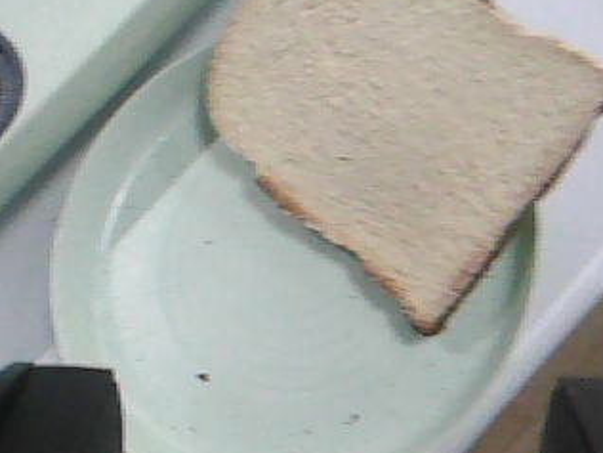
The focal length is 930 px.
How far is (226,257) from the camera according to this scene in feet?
1.215

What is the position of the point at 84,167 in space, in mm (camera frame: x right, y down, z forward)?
(-85, -23, 372)

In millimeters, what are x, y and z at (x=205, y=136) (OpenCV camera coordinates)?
(-40, -37, 386)

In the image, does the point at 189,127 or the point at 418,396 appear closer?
the point at 418,396

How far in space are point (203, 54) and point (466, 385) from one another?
166mm

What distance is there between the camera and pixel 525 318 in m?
0.324

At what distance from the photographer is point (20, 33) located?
0.353 meters

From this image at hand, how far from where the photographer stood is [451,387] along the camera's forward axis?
335 millimetres

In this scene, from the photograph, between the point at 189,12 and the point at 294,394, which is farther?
the point at 189,12

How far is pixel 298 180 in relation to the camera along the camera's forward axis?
354mm

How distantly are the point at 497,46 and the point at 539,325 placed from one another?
0.336ft

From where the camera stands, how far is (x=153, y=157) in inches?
15.17

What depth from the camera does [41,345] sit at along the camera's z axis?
0.379 meters

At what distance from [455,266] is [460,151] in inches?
1.60

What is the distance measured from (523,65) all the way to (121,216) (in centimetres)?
16.9

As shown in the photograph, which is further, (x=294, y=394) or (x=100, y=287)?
(x=100, y=287)

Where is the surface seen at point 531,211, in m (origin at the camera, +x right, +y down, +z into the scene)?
(0.082, -0.005, 0.333)

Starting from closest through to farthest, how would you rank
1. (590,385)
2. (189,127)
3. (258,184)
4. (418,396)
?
(590,385) → (418,396) → (258,184) → (189,127)

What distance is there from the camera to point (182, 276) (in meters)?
0.371

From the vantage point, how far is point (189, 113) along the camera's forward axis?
388mm

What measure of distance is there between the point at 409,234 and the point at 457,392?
0.059m

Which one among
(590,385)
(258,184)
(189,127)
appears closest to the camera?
(590,385)

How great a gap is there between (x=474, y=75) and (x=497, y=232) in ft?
0.185
